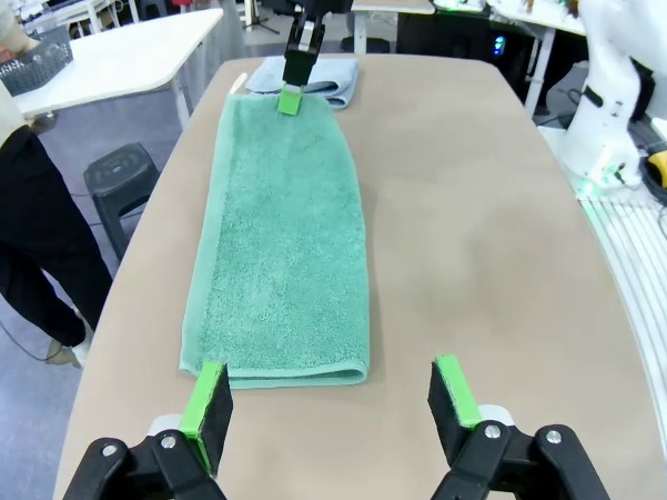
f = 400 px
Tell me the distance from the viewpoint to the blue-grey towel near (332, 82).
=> 65.2 cm
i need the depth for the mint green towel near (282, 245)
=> 44.0 cm
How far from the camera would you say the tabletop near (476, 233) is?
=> 45.7 cm
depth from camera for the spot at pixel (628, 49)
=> 51.7 cm
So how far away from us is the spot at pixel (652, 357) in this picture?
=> 47.8 cm
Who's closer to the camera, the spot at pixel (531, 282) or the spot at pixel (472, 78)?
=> The spot at pixel (531, 282)
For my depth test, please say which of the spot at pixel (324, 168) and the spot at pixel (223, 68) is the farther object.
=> The spot at pixel (223, 68)
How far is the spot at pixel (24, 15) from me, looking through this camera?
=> 229.6 cm
